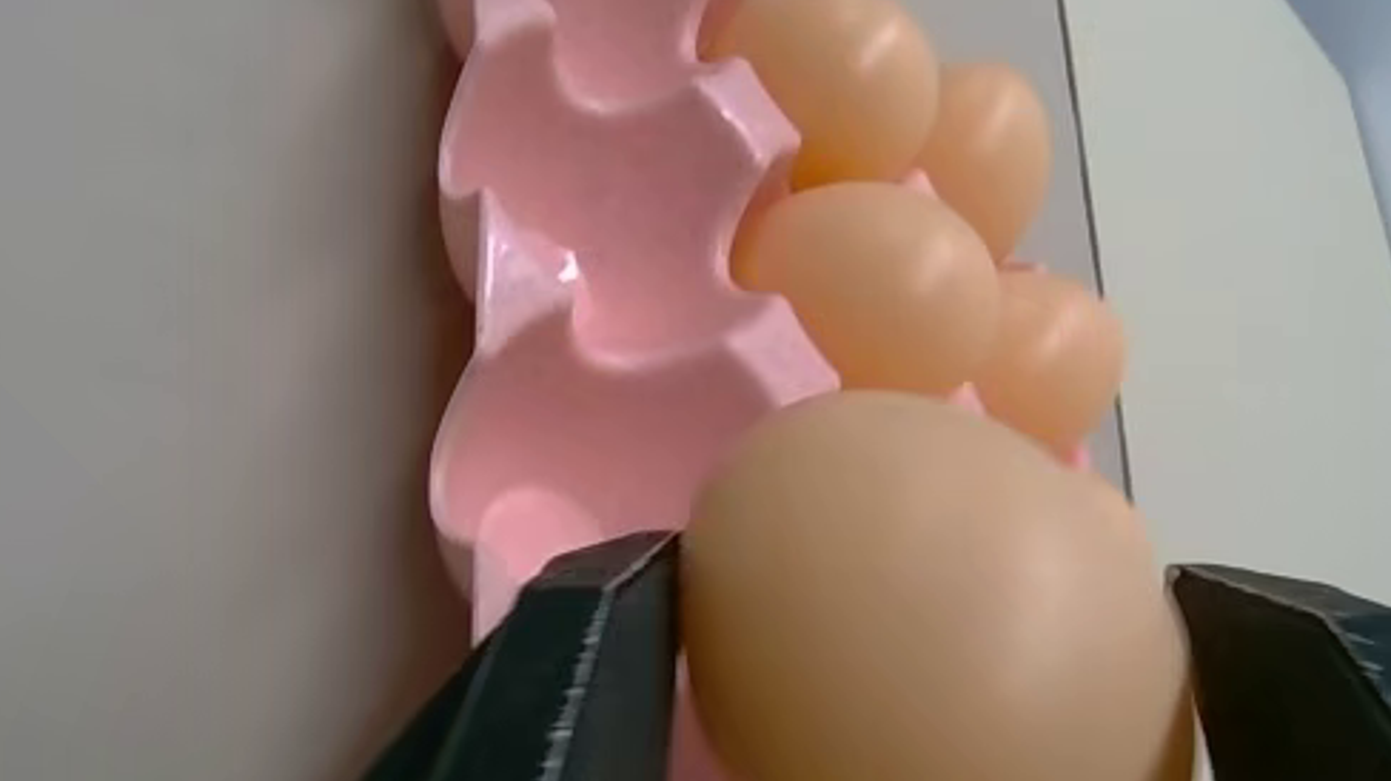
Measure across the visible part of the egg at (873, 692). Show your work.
Physical span ≈ 3.9 cm
Edges: (713, 746), (1165, 595)
Span in the image = sqrt((1165 - 713)^2 + (746 - 595)^2) = 477 px
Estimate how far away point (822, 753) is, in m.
0.084
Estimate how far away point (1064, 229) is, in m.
0.340
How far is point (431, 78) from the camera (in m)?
0.178
